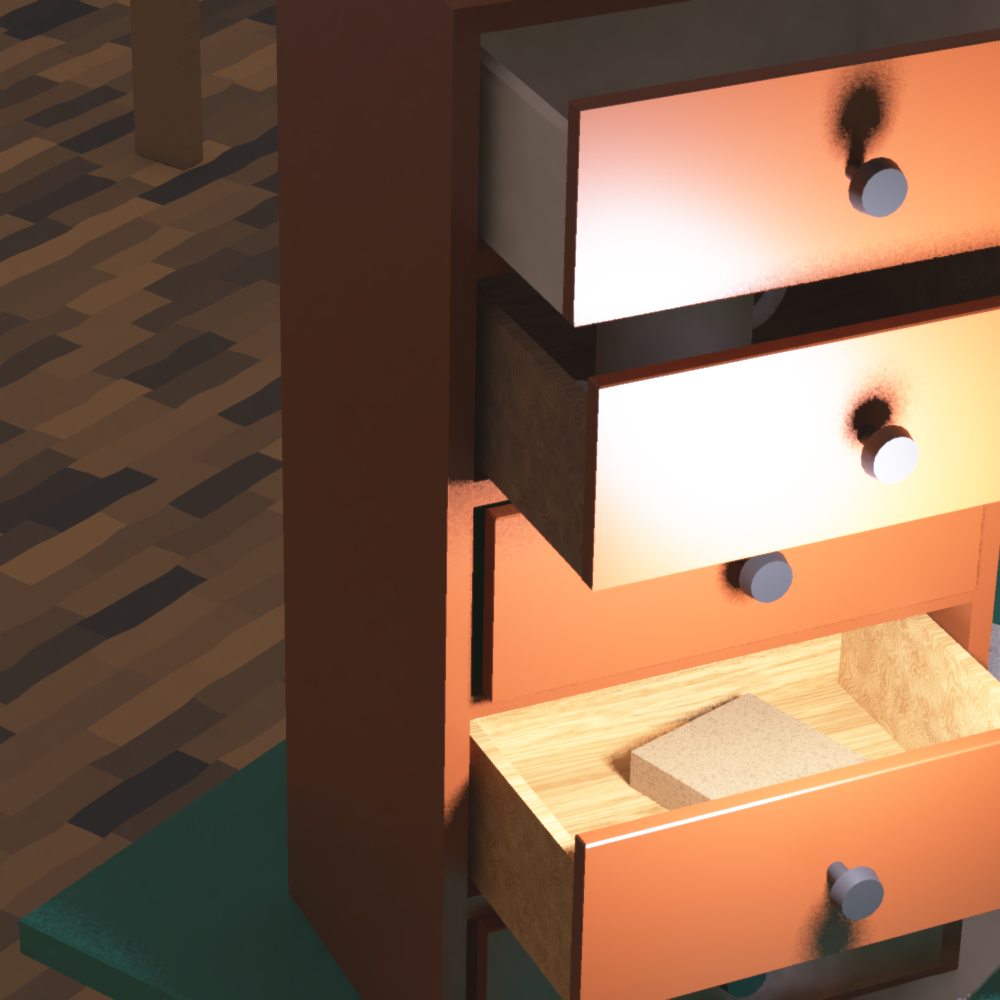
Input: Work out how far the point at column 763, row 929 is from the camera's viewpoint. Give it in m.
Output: 1.81 m
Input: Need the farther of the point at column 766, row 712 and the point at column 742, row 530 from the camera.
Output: the point at column 766, row 712
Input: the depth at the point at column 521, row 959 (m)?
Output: 1.90 m
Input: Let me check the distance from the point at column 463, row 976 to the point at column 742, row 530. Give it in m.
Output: 0.35 m
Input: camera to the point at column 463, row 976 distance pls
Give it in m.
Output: 1.90 m
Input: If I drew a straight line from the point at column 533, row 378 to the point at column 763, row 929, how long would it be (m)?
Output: 0.32 m
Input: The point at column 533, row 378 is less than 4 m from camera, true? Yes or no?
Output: yes
